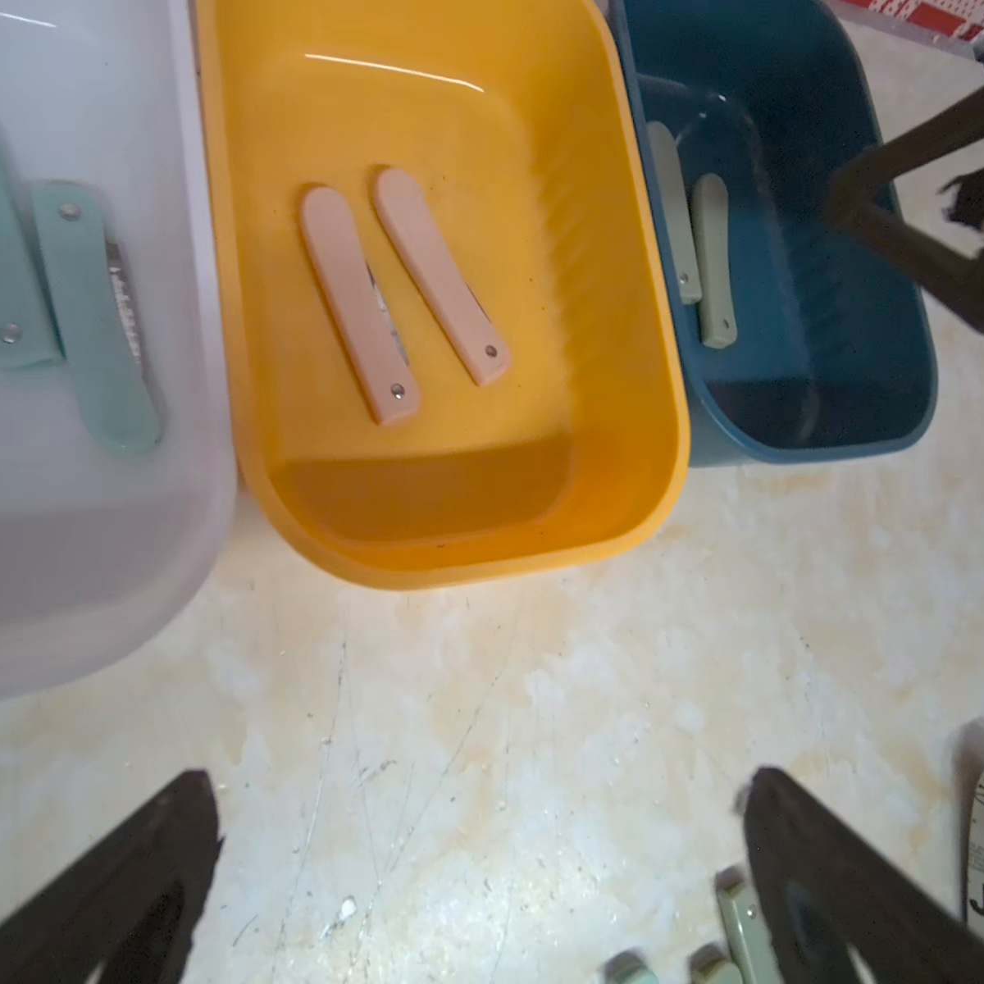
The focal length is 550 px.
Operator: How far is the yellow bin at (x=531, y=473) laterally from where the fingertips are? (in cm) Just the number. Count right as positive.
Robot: +2.8
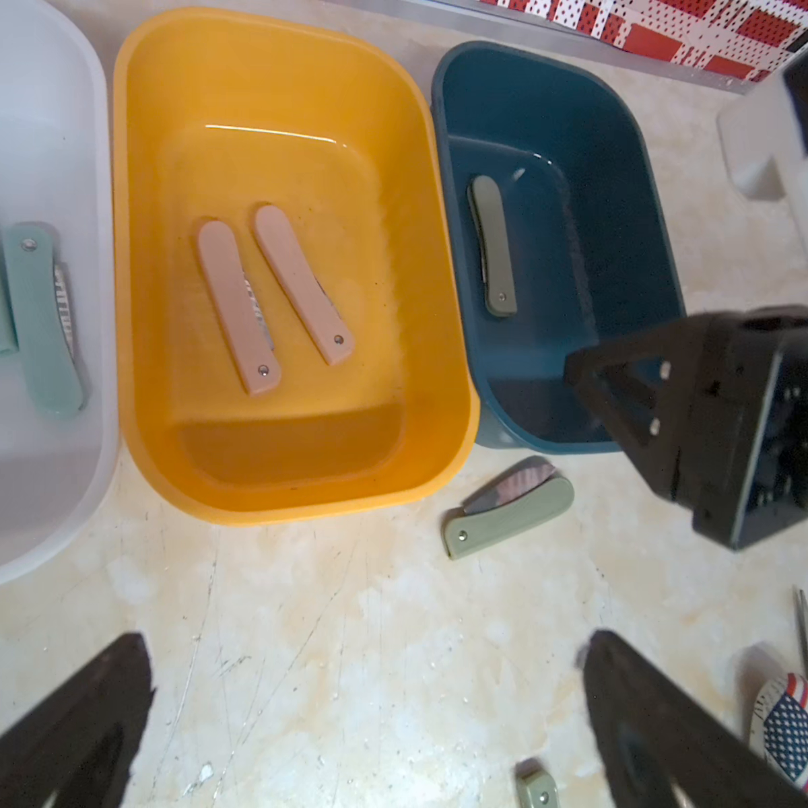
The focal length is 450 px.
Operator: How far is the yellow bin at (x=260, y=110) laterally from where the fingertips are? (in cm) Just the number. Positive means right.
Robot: -6.2
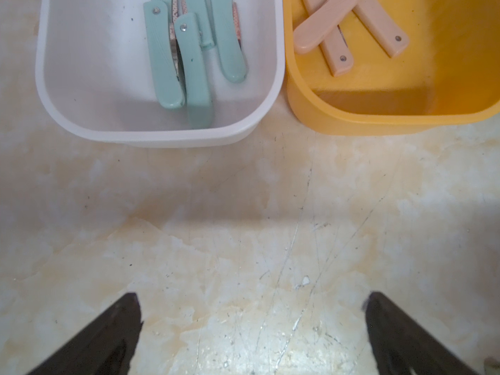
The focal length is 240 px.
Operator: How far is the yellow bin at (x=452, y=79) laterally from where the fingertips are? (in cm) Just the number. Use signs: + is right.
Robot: +17.6
